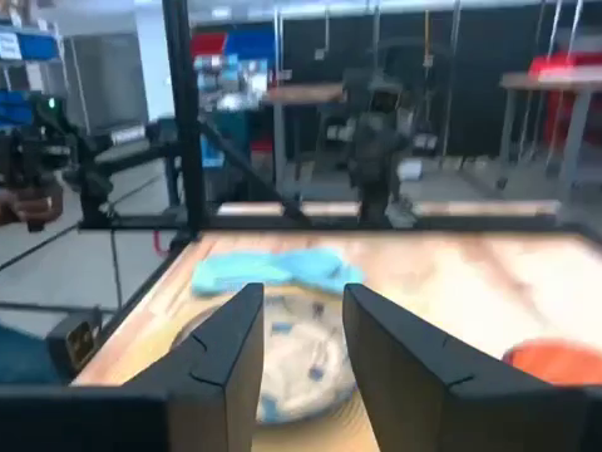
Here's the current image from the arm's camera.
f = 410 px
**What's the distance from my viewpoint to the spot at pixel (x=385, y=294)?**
around 23.3 in

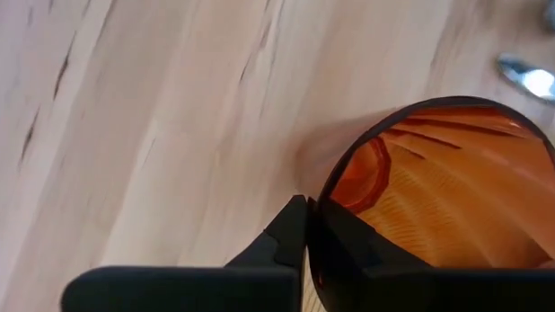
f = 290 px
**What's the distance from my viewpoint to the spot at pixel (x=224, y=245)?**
around 7.7 in

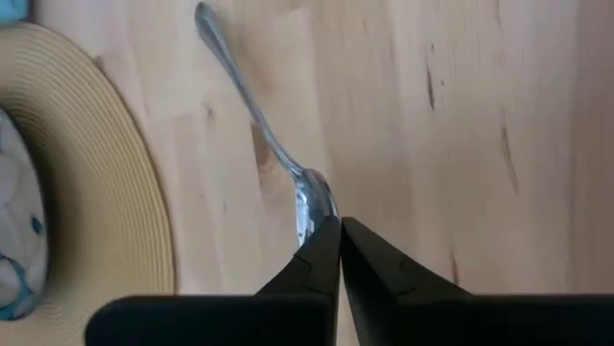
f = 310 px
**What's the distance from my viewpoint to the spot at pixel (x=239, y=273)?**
around 7.9 in

